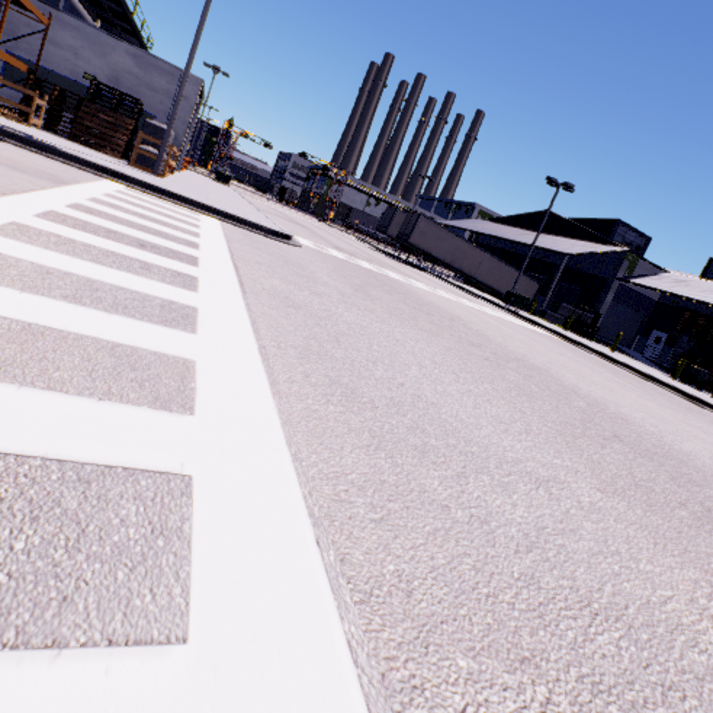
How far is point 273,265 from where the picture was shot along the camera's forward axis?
9.35 meters

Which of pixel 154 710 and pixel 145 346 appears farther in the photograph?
pixel 145 346

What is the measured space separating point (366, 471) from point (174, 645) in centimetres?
149

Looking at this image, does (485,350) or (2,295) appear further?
(485,350)

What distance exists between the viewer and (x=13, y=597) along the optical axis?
1.44 metres

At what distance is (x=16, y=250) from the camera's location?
14.1 ft

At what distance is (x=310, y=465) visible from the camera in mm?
2658

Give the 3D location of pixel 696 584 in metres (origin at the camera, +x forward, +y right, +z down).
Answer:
(2.97, 2.23, 1.48)

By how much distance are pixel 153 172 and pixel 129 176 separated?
177 inches

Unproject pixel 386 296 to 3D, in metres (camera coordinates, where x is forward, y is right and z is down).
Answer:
(11.55, 0.81, -1.54)

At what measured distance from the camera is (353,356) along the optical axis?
16.8ft

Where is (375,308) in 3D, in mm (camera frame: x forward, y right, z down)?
(8993, 403, -967)

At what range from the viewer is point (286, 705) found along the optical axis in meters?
1.41

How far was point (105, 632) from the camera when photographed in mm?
1433

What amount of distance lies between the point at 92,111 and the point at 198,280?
20.1 meters

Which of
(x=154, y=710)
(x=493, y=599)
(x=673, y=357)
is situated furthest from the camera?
(x=673, y=357)

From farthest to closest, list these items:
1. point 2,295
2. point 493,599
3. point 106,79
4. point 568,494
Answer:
point 106,79
point 568,494
point 2,295
point 493,599

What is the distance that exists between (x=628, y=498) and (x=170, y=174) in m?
23.0

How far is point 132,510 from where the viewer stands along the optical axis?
1.90 metres

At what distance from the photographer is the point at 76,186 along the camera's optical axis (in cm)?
925

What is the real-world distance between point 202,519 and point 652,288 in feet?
131

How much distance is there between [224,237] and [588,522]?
9.35 metres

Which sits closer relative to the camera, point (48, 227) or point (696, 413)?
point (48, 227)
